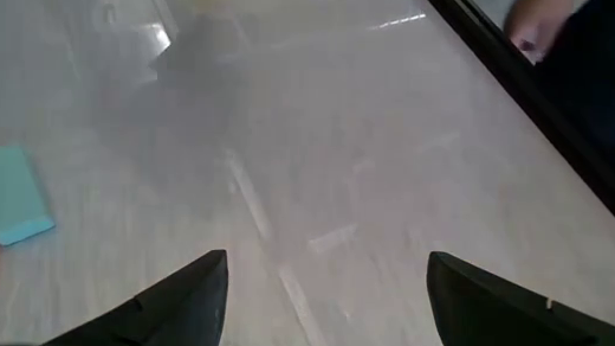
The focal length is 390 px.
Fingertips to the teal block at pixel x=18, y=217: how far?
[a] 20.2 cm
[b] 13.4 cm
Answer: [a] 20.2 cm
